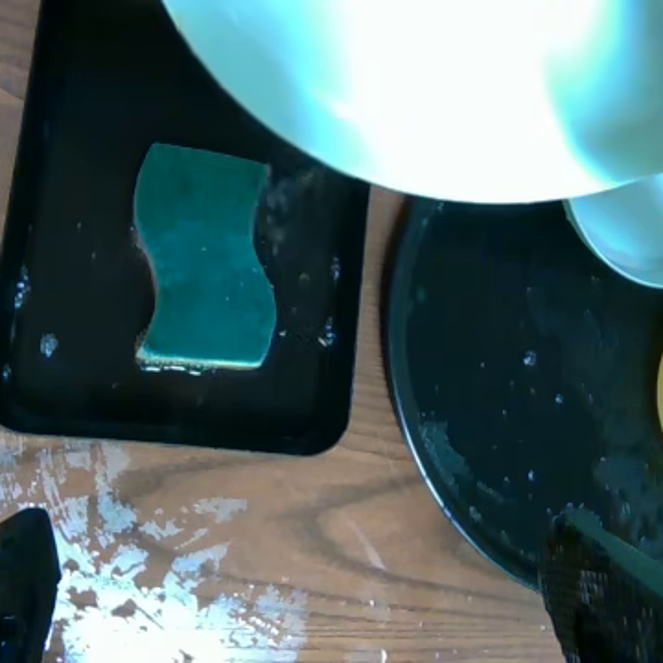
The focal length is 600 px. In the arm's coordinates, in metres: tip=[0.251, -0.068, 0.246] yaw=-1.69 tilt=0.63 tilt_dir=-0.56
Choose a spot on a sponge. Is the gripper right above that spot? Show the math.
Sponge: pixel (199, 186)
Spot straight below the gripper: (167, 435)
Error right in the picture ≈ 0.011 m
Error up in the picture ≈ 0.136 m
Picture right, in the arm's axes = (cos(yaw), sin(yaw)) = (cos(-1.69), sin(-1.69)) = (-0.119, -0.993)
Picture up, in the arm's axes = (-sin(yaw), cos(yaw)) = (0.993, -0.119)
Move = error right * picture right + error up * picture up = 0.011 * (-0.119, -0.993) + 0.136 * (0.993, -0.119) = (0.134, -0.027) m
New position = tip + move = (0.251, -0.068) + (0.134, -0.027) = (0.385, -0.095) m
Length of the move = sqrt(0.134^2 + (-0.027)^2) = 0.137 m
Lined up (within 0.02 m)? 0.137 >= 0.02, so no
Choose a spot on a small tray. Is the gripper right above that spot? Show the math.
Small tray: pixel (126, 94)
Spot straight below the gripper: (167, 435)
Error right in the picture ≈ -0.030 m
Error up in the picture ≈ 0.192 m
Picture right, in the arm's axes = (cos(yaw), sin(yaw)) = (cos(-1.69), sin(-1.69)) = (-0.119, -0.993)
Picture up, in the arm's axes = (-sin(yaw), cos(yaw)) = (0.993, -0.119)
Move = error right * picture right + error up * picture up = -0.030 * (-0.119, -0.993) + 0.192 * (0.993, -0.119) = (0.194, 0.007) m
New position = tip + move = (0.251, -0.068) + (0.194, 0.007) = (0.445, -0.061) m
Length of the move = sqrt(0.194^2 + 0.007^2) = 0.194 m
Lined up (within 0.02 m)? 0.194 >= 0.02, so no
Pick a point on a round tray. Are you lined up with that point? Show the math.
Round tray: pixel (527, 334)
Spot straight below the gripper: (167, 435)
Error right in the picture ≈ 0.234 m
Error up in the picture ≈ 0.065 m
Picture right, in the arm's axes = (cos(yaw), sin(yaw)) = (cos(-1.69), sin(-1.69)) = (-0.119, -0.993)
Picture up, in the arm's axes = (-sin(yaw), cos(yaw)) = (0.993, -0.119)
Move = error right * picture right + error up * picture up = 0.234 * (-0.119, -0.993) + 0.065 * (0.993, -0.119) = (0.037, -0.240) m
New position = tip + move = (0.251, -0.068) + (0.037, -0.240) = (0.288, -0.308) m
Length of the move = sqrt(0.037^2 + (-0.240)^2) = 0.243 m
Lined up (within 0.02 m)? 0.243 >= 0.02, so no
